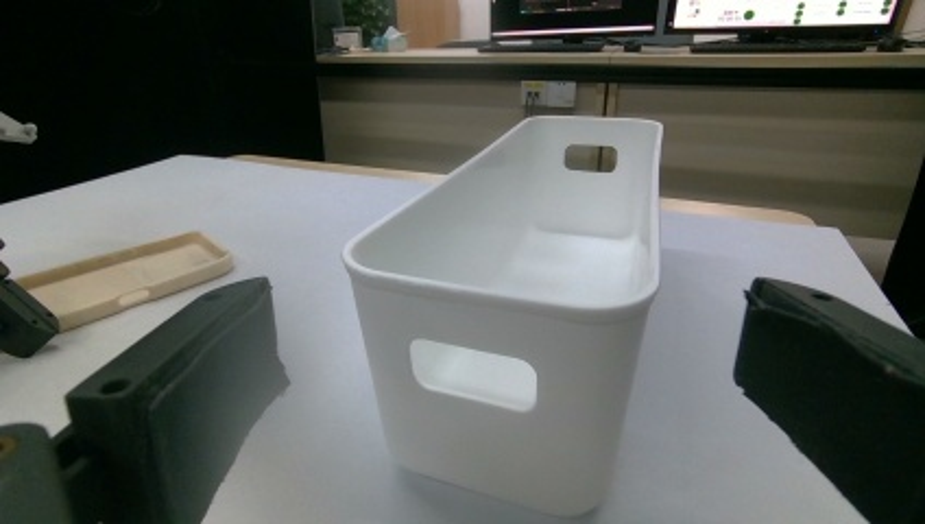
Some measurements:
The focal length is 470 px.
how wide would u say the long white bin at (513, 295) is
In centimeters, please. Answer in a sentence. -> The estimated width of the long white bin at (513, 295) is 8.8 cm.
